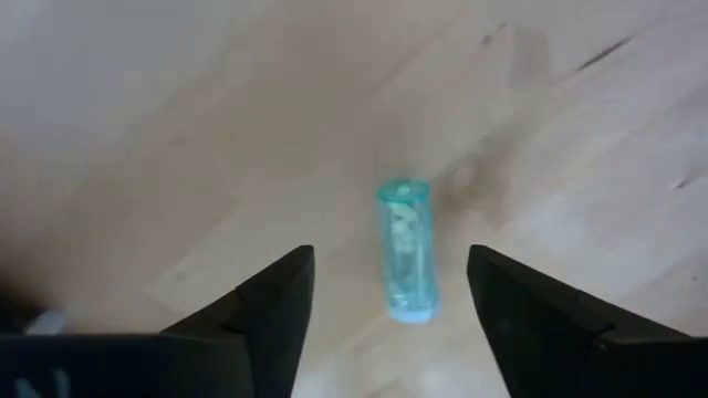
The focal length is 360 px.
Input: What would you say the width of the teal-tinted translucent medicine bottle is (cm)? Roughly is fine. Use a full sentence.
Output: For the teal-tinted translucent medicine bottle, the width is 2 cm.
Input: Camera distance of the teal-tinted translucent medicine bottle (cm)? Roughly is fine. Use a full sentence.
Output: The photo places the teal-tinted translucent medicine bottle at a depth of 16 cm.
Input: What is the maximum extent of the teal-tinted translucent medicine bottle (cm)? Roughly is fine. Use a full sentence.
Output: The actual length of the teal-tinted translucent medicine bottle is close to 7 cm.
